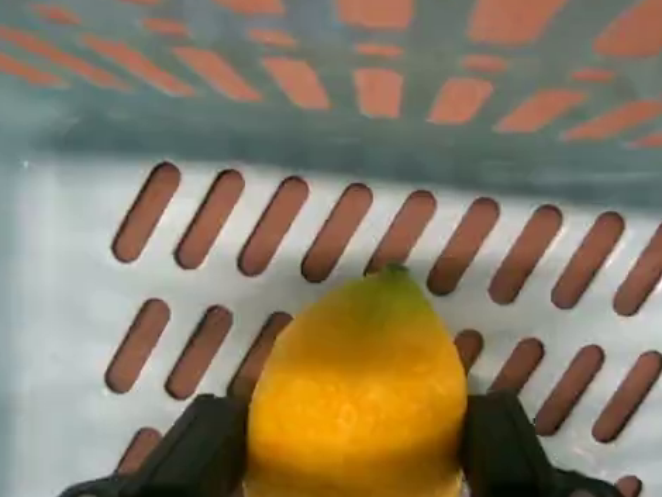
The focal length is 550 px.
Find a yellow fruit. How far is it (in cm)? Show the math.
Position in the image: (355, 437)
Opposite edges: (248, 414), (462, 423)
Size in the image = √((462 - 248)² + (423 - 414)²) = 214 px
True size ≈ 4.9 cm
Distance from the camera = focal length × true size / size in the image = 550 × 4.9 / 214 = 12.6 cm
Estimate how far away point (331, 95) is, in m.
0.14
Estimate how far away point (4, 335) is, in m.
0.18
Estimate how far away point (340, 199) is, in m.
0.19
